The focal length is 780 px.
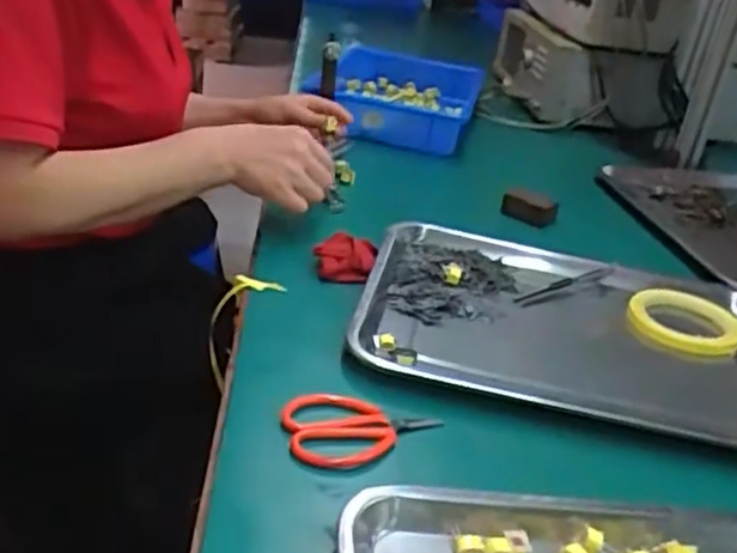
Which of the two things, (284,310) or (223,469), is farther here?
(284,310)

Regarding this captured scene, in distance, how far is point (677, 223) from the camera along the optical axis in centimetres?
104.1

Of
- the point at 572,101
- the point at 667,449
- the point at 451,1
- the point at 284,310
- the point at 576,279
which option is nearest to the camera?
the point at 667,449

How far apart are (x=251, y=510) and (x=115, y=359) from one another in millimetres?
396

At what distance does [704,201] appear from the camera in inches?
40.82

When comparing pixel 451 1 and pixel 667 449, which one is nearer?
pixel 667 449

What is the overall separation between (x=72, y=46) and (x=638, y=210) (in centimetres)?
71.9

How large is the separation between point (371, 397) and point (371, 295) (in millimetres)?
150

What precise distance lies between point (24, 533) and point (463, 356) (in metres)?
0.631

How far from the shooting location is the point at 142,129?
2.695 ft

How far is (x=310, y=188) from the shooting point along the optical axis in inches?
30.49

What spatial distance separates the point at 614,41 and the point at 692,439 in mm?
810

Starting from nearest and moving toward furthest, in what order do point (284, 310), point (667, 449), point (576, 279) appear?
point (667, 449) < point (284, 310) < point (576, 279)

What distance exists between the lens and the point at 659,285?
0.811 m

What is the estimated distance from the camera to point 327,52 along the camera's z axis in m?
1.004

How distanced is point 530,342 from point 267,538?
338mm

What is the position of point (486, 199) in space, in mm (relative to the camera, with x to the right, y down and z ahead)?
(196, -129, 1322)

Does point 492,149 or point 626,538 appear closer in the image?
point 626,538

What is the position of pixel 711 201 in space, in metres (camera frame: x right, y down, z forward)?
(0.441, -0.096, 1.033)

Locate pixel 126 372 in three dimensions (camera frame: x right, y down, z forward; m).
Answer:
(-0.257, 0.102, 0.821)

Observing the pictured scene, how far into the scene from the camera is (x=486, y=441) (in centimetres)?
57.6

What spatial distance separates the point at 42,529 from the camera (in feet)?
3.127

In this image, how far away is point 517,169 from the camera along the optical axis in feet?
4.306
